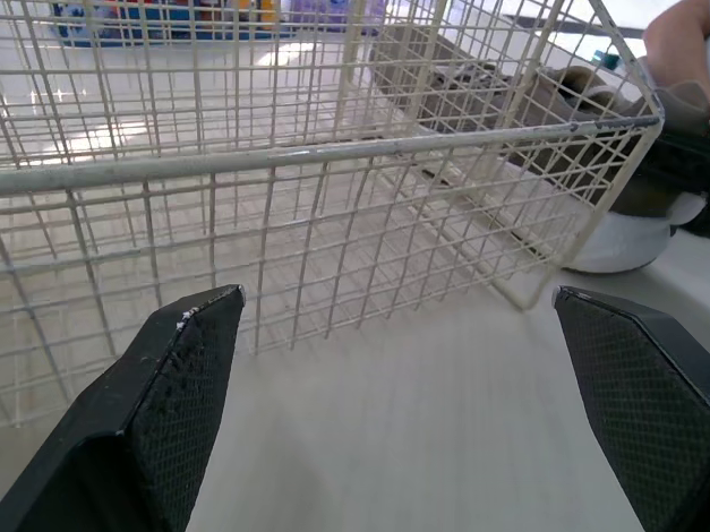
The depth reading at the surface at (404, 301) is 21.9 centimeters.
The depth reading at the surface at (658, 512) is 6.6 centimeters.
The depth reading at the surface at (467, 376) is 19.4 centimeters.
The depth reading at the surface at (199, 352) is 7.5 centimeters.
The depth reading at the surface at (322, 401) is 17.3 centimeters.
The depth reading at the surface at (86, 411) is 5.7 centimeters.
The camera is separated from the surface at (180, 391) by 6.7 centimeters.
